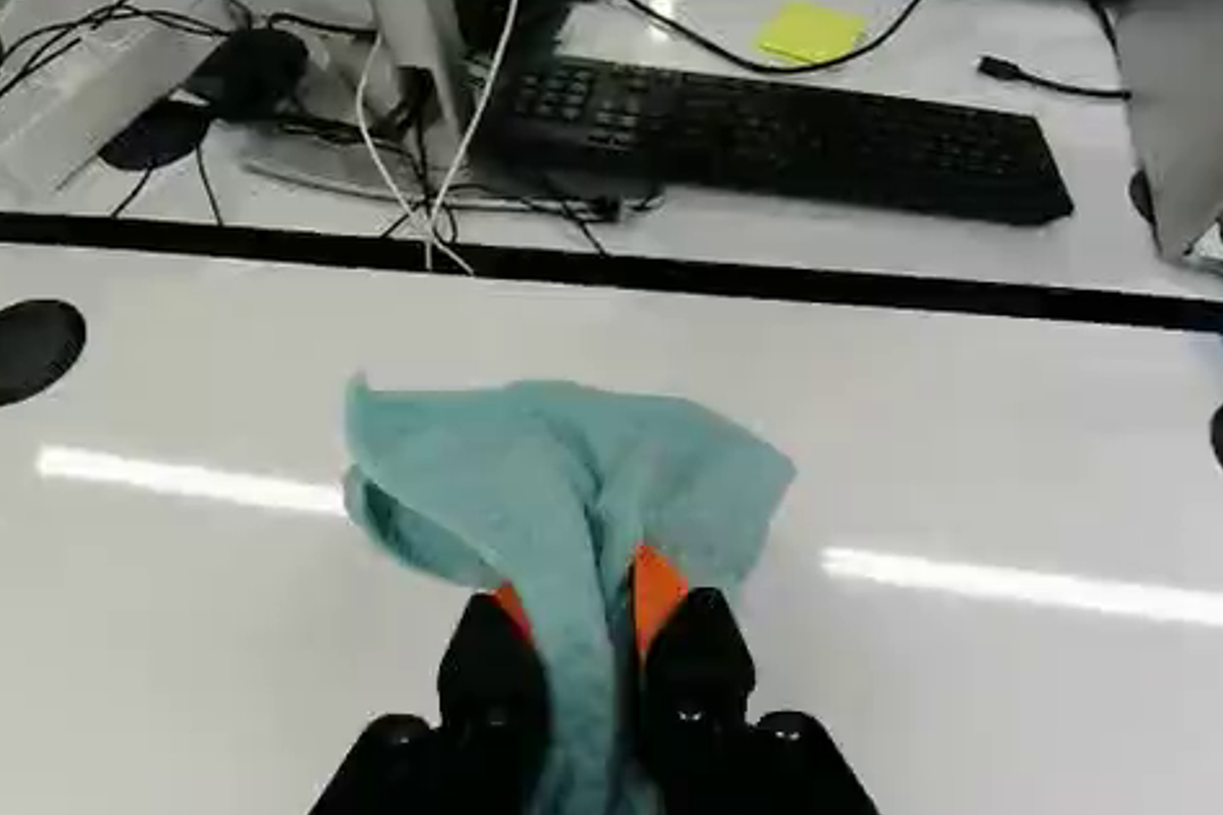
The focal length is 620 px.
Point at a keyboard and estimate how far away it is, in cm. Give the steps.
Pixel: (652, 125)
Endpoints: (489, 109), (1055, 169)
Span in pixels = sqrt((1055 - 489)**2 + (169 - 109)**2) = 569 px
Actual span ~ 42.7 cm
Depth = focal length * actual span / span in pixels = 620 * 42.7 / 569 = 46.5 cm
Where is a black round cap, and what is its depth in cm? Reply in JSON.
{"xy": [27, 345], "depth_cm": 41.8}
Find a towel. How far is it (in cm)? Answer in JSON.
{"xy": [526, 482], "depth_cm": 15.1}
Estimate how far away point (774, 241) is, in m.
0.458
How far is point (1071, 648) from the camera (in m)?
0.328
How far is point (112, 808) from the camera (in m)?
0.294
